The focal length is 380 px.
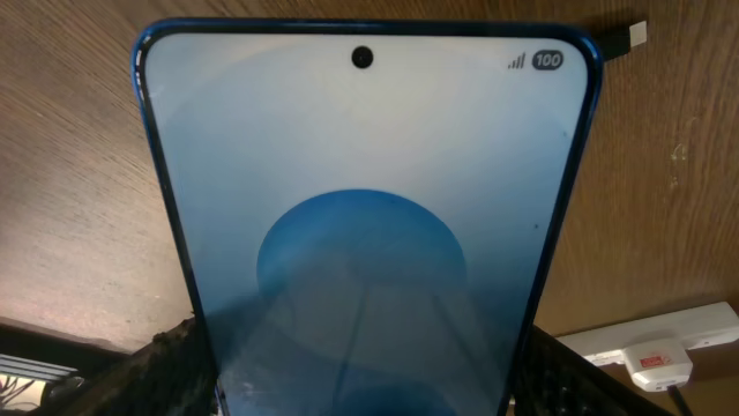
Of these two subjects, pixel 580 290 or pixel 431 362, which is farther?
pixel 580 290

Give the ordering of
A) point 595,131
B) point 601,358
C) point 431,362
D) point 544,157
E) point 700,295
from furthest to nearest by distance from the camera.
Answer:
point 601,358 → point 700,295 → point 595,131 → point 431,362 → point 544,157

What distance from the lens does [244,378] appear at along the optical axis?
9.0 cm

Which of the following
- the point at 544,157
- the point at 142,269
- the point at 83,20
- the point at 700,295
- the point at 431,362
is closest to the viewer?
the point at 544,157

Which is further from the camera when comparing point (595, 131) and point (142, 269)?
point (142, 269)

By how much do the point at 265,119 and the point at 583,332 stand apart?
441 millimetres

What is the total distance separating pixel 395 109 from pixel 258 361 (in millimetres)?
66

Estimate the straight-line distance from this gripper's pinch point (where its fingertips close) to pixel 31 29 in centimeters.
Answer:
15.1

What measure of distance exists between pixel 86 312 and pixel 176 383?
0.283 metres

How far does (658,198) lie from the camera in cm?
22.5

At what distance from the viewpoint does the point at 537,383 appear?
0.271 ft

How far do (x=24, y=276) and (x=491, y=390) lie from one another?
0.301 m

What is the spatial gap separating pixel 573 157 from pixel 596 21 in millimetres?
106

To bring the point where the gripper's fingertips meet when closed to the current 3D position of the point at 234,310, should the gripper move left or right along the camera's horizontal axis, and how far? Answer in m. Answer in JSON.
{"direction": "left", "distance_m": 0.029}

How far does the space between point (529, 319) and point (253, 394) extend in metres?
0.068

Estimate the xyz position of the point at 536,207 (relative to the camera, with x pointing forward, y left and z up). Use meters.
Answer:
(0.069, -0.031, 0.000)

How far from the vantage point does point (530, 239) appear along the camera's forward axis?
0.072 m

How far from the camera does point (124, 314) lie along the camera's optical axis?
298 millimetres

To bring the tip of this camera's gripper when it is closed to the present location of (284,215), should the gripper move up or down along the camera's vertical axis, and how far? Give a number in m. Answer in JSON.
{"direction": "up", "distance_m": 0.032}

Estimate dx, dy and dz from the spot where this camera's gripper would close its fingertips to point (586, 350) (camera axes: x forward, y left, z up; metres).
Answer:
(0.292, -0.225, -0.114)

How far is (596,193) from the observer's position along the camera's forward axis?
21.7 centimetres

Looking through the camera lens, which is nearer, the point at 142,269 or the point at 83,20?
the point at 83,20

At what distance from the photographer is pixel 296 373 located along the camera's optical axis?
9.0 centimetres

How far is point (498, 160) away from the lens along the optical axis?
65 millimetres

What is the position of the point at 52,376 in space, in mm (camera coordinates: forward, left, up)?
(344, 295, -155)

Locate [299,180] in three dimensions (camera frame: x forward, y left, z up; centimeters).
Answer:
(6.8, 1.3, 0.5)

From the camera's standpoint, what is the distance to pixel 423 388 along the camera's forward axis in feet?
0.304
